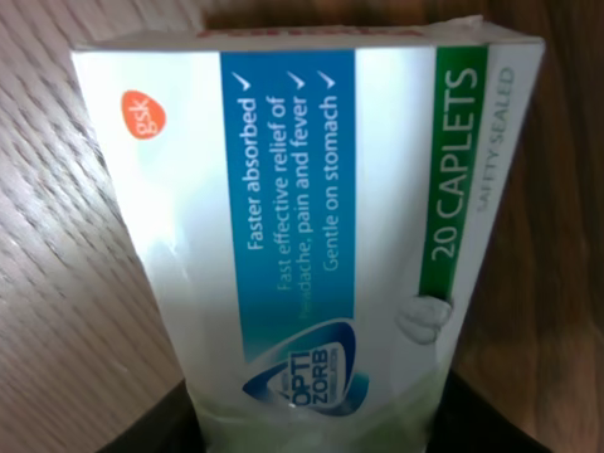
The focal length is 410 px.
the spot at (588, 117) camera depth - 0.08 m
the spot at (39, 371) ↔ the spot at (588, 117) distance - 0.14 m
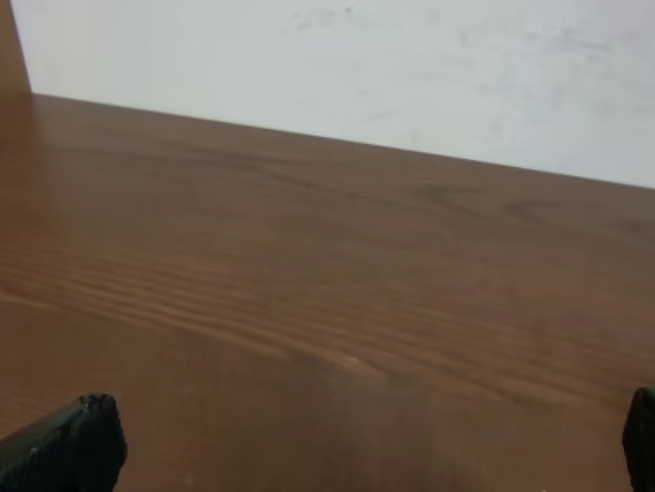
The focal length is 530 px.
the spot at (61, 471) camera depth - 0.08 m
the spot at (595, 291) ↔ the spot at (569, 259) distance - 0.04 m
